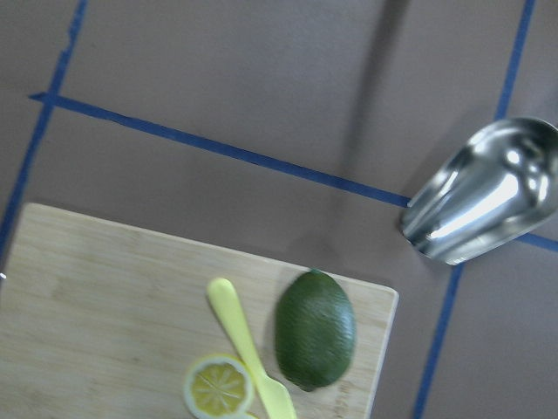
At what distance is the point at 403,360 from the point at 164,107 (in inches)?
12.49

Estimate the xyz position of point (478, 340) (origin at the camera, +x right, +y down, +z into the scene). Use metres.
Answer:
(0.185, 0.123, 0.377)

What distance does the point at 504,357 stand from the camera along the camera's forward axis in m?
0.378

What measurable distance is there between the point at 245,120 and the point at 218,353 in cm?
20.7

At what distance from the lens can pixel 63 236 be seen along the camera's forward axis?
341mm

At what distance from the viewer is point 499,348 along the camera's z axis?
378 millimetres

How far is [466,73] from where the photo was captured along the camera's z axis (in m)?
0.386

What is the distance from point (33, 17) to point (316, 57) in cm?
25.8

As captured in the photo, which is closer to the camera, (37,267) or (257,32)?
(37,267)

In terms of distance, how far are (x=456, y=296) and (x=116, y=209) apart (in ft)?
1.053

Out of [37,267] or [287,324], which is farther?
[37,267]

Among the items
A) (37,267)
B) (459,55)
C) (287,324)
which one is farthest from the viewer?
(459,55)

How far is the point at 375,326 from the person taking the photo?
35.7 centimetres

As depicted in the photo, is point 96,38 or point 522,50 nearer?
point 96,38

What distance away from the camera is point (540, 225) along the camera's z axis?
384 mm

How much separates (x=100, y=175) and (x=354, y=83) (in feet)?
0.808

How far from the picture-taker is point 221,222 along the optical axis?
364 millimetres

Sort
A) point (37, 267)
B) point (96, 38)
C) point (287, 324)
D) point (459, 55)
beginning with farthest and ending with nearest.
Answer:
1. point (459, 55)
2. point (96, 38)
3. point (37, 267)
4. point (287, 324)

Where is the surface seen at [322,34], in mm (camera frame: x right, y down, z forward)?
(39, -163, 379)

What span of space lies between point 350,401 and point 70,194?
30.6 cm

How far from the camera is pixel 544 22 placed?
15.56 inches

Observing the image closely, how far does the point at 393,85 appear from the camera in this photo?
15.00 inches

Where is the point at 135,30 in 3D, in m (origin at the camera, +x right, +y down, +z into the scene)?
(-0.131, -0.162, 0.366)
